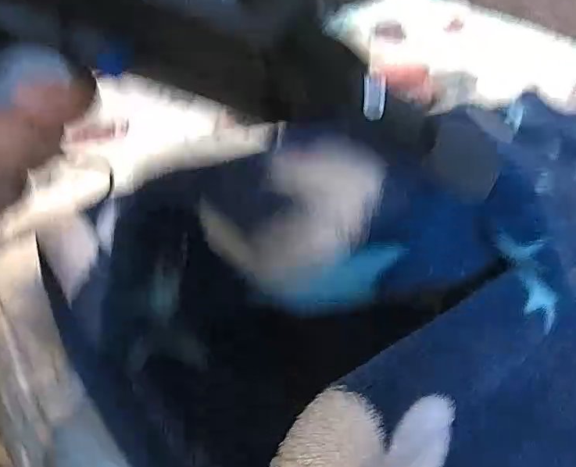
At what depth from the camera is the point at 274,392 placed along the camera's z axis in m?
0.142

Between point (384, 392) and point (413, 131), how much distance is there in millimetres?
67

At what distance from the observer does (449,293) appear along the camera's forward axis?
154mm

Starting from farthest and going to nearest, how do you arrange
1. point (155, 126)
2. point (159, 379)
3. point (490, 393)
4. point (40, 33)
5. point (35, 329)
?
point (155, 126), point (35, 329), point (159, 379), point (490, 393), point (40, 33)

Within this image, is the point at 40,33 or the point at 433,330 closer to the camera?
the point at 40,33

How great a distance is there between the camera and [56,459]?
14.5cm

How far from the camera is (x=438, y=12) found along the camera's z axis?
117.4 cm

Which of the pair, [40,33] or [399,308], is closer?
[40,33]

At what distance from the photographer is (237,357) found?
0.501 ft

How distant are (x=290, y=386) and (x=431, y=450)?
47 millimetres

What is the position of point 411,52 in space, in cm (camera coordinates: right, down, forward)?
(27.3, -44.0, 105.6)

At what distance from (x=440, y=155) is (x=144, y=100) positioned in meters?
0.823

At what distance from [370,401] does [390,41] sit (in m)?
1.169

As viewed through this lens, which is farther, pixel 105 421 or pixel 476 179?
pixel 105 421

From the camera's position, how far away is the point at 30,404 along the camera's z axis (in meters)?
0.166

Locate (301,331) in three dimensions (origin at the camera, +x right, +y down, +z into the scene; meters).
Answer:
(0.004, 0.032, 0.155)

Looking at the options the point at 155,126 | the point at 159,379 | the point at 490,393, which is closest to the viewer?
the point at 490,393

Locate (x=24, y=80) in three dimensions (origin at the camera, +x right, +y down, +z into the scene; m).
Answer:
(-0.061, -0.041, 0.100)

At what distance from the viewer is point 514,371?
139 millimetres

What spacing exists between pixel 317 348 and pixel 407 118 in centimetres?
8.2

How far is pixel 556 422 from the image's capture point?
0.123 m

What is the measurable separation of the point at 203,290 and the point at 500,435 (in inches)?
4.24

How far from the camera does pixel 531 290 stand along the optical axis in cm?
15.5
